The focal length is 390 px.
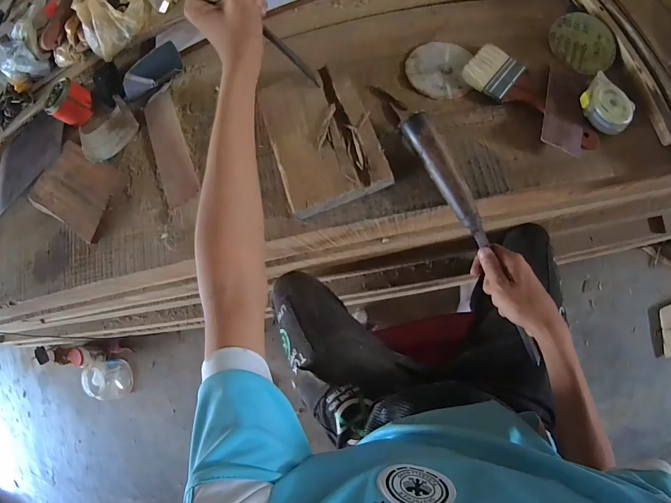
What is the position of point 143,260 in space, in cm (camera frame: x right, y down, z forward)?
(-26.4, 1.1, 48.7)

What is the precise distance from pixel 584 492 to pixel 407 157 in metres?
0.374

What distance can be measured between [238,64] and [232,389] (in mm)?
259

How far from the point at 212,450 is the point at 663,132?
0.575m

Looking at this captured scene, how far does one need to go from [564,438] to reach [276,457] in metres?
0.287

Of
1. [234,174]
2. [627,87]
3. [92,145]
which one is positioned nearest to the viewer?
[234,174]

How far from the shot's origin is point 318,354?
1.723 ft

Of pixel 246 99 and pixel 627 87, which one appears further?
pixel 627 87

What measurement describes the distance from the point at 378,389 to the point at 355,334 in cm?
8.9

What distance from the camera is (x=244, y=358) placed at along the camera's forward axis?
0.249 metres

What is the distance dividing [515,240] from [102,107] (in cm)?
74.1

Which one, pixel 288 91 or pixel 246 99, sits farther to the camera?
pixel 288 91

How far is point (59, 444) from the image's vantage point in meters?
1.251

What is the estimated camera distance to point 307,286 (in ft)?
1.940

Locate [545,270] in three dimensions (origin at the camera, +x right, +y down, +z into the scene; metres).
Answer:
(0.296, 0.026, 0.489)

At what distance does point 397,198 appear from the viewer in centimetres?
42.2

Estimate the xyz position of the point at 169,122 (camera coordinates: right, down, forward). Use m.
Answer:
(-0.247, -0.191, 0.515)

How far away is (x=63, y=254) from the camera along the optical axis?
537 mm

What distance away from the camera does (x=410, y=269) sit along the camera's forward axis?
2.500 feet

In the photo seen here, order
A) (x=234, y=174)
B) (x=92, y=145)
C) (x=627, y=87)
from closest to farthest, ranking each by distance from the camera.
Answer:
(x=234, y=174), (x=627, y=87), (x=92, y=145)

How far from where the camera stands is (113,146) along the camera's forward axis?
1.770 feet

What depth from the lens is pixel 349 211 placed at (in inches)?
16.89
